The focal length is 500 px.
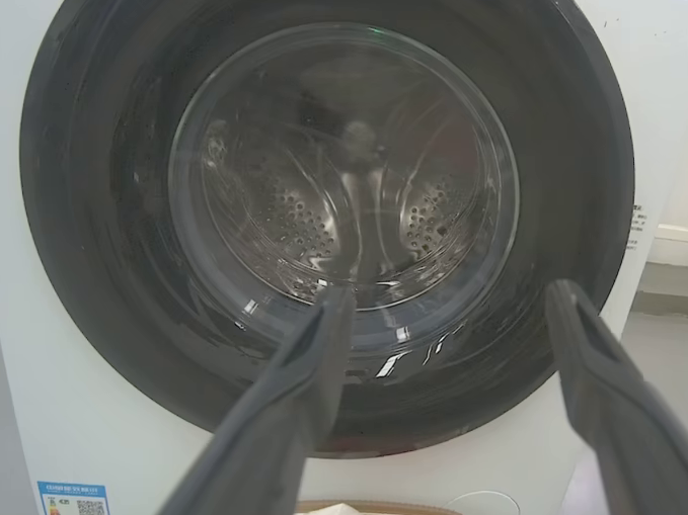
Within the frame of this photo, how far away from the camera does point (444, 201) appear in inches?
18.92

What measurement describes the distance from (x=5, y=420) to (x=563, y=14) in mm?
864

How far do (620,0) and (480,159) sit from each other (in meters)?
0.175

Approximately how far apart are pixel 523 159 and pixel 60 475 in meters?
0.582

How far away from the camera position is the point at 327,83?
43.8 centimetres

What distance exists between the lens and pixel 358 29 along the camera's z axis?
0.409m

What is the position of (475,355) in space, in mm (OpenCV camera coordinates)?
(133, 101, 488)

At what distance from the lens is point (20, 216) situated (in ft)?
1.511

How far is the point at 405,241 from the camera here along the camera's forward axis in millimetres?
503

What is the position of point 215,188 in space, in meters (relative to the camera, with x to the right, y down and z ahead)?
(-0.114, -0.063, 0.484)

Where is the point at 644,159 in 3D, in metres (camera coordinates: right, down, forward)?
(0.266, -0.088, 0.395)

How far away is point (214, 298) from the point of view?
0.505 m

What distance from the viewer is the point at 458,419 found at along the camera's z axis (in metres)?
0.487

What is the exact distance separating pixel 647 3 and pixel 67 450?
69.9 cm

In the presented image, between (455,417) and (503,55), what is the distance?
345mm

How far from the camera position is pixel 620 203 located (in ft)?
1.286

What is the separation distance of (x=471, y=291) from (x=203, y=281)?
0.259m

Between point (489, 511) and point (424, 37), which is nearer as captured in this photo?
point (424, 37)

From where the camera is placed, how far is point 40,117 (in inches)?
15.45
